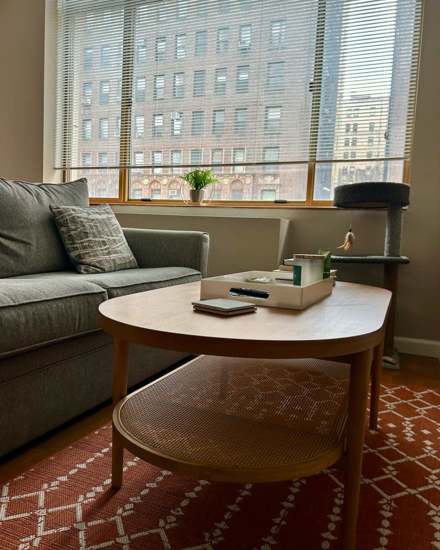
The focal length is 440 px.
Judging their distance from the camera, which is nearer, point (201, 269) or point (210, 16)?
point (201, 269)

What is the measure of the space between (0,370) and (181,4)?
10.7ft

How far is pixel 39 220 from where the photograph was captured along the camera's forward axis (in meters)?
2.02

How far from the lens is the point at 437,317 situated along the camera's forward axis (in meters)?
2.69

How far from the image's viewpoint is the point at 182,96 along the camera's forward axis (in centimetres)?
342

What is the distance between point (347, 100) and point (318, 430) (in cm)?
255

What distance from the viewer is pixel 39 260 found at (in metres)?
1.98

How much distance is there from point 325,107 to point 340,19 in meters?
0.57

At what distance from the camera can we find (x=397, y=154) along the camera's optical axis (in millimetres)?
2807

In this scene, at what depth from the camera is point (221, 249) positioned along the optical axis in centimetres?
290

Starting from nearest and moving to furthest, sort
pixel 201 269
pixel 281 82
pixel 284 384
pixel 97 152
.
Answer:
1. pixel 284 384
2. pixel 201 269
3. pixel 281 82
4. pixel 97 152

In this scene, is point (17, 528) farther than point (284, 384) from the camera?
No

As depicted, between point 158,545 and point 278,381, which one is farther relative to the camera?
point 278,381

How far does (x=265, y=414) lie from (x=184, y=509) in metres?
0.31

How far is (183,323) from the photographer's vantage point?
93 cm

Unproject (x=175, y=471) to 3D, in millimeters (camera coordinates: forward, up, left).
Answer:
(822, -370, 83)

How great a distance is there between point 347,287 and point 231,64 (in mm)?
2230

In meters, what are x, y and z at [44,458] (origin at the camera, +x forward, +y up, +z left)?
(1.28, -0.54, 0.51)

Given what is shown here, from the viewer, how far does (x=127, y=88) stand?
3.63 metres

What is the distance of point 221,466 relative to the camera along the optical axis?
2.64 ft

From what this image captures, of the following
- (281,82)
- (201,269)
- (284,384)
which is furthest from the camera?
(281,82)

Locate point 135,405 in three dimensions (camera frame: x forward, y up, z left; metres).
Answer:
(1.06, -0.32, 0.21)

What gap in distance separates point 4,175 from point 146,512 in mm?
3665
